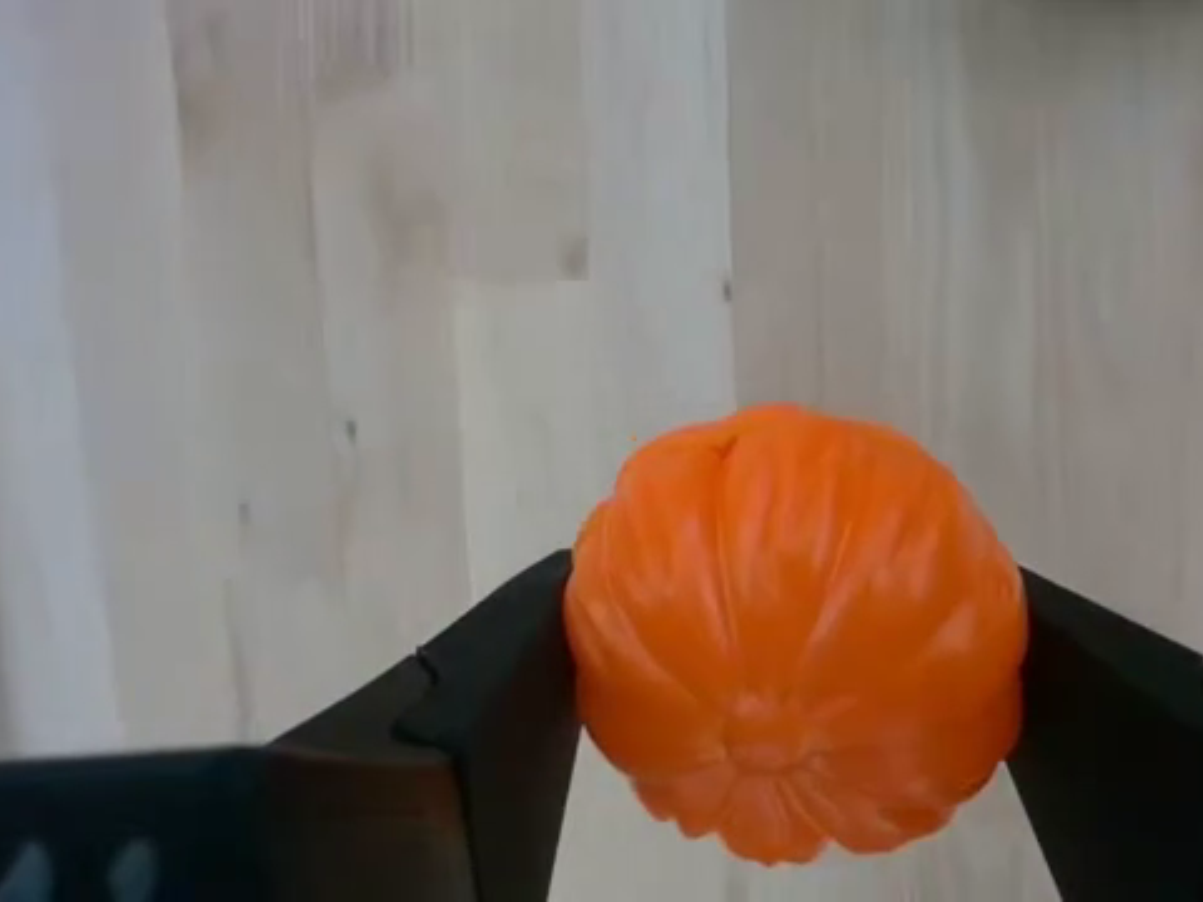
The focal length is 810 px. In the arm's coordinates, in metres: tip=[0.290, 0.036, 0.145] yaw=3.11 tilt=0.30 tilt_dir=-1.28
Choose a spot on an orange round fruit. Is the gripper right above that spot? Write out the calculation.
Orange round fruit: pixel (790, 635)
Spot straight below the gripper: (798, 600)
Gap right in the image ≈ 0.000 m
Gap up in the image ≈ 0.006 m (measured in the arm's xy plane; from this camera angle, the point appears below the landing spot)
Image right, in the arm's axes = (cos(yaw), sin(yaw)) = (cos(3.11), sin(3.11)) = (-1.000, 0.032)
Image up, in the arm's axes = (-sin(yaw), cos(yaw)) = (-0.032, -1.000)
Move = gap right × image right + gap up × image up = 0.000 × (-1.000, 0.032) + 0.006 × (-0.032, -1.000) = (0.000, -0.006) m
Goal = tip + move = (0.290, 0.036) + (0.000, -0.006) = (0.290, 0.030) m
Distance to move = √(0.000² + (-0.006)²) = 0.006 m
Lined up (within 0.02 m)? 0.006 < 0.02, so yes
